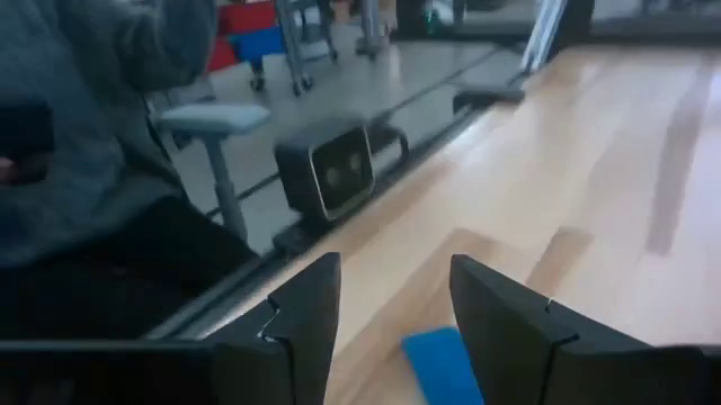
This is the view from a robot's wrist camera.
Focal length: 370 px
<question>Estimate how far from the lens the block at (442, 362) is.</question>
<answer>The depth is 13.0 cm.</answer>
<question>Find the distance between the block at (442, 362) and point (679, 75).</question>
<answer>Approximately 37.7 cm.</answer>
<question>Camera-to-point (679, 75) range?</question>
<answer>Maybe 33.4 cm.</answer>
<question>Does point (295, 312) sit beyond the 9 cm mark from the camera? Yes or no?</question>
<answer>no</answer>
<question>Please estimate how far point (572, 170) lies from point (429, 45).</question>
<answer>Roughly 42.7 cm in a straight line.</answer>
